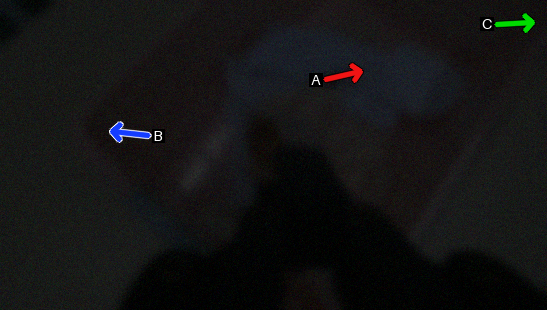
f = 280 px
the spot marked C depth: 0.211 m
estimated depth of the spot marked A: 0.246 m
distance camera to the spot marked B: 0.208 m
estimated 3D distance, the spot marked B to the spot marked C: 0.326 m
